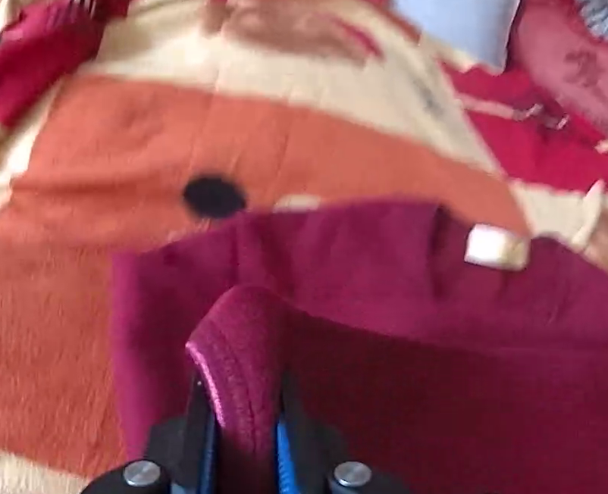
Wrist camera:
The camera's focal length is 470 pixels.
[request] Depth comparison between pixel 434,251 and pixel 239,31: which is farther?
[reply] Pixel 239,31
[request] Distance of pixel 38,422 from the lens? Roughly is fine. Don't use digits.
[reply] Seventeen centimetres
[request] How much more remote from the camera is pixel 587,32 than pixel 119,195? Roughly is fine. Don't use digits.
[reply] Fifty-six centimetres
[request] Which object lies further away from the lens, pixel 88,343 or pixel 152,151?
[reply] Pixel 152,151
